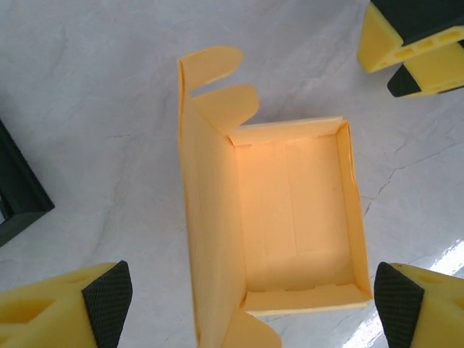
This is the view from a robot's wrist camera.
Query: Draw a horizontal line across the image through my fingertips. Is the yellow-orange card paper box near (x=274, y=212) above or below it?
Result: above
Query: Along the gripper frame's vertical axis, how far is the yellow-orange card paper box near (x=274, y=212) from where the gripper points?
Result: down by 0.101 m
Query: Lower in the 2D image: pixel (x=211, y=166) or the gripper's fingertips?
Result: the gripper's fingertips
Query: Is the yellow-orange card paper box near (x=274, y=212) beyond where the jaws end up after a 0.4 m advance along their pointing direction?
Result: nope
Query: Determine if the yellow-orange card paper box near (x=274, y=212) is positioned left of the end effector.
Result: nope
